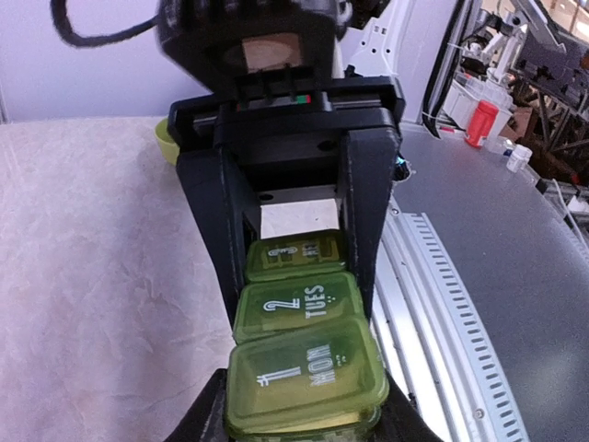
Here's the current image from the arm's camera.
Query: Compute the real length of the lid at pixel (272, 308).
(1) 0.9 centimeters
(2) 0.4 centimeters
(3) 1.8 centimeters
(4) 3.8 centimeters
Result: 4
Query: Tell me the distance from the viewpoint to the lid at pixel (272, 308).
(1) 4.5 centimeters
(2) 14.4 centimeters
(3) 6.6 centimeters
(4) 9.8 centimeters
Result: 4
